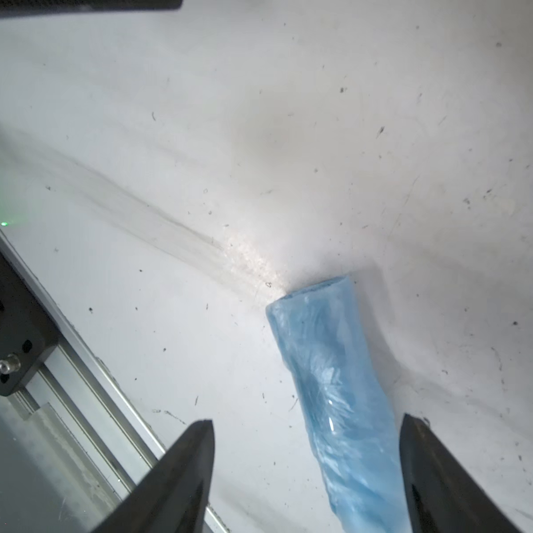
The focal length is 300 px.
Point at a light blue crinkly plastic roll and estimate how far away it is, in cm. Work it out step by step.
Location: (314, 319)
Endpoints: (306, 425), (387, 399)
Span in the image = √((387 - 306)² + (425 - 399)²) = 85 px
Physical span ≈ 3.5 cm
Depth = focal length × physical span / span in the image = 300 × 3.5 / 85 = 12.4 cm
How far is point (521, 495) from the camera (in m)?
0.14
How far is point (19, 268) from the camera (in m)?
0.20
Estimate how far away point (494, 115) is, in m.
0.12
